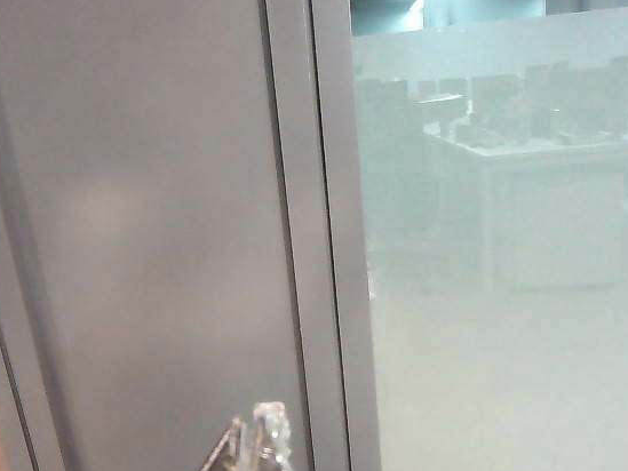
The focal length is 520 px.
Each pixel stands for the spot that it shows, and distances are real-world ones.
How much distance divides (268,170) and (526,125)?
19.6 cm

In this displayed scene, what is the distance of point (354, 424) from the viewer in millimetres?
402

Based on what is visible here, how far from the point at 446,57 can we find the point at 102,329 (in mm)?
325

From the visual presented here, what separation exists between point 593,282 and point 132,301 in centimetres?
35.9

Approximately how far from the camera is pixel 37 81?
34.7cm

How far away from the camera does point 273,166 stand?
354 millimetres

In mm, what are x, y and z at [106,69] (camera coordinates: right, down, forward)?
(-138, -111, 344)

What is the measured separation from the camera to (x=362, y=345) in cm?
38.2

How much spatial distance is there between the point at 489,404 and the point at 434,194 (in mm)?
189

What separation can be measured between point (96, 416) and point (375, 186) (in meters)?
0.28

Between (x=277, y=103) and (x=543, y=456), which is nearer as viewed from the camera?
(x=277, y=103)

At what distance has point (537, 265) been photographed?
0.42 meters

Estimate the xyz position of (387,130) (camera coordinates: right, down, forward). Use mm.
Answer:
(55, -79, 394)

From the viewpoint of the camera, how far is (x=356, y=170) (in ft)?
1.12

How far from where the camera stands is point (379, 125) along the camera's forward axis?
1.289ft

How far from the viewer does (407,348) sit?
44.0 cm

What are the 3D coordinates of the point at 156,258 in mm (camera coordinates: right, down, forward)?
(-115, 17, 376)

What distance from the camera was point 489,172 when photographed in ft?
1.31

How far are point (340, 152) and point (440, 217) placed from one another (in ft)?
0.38

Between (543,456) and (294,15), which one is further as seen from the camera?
(543,456)
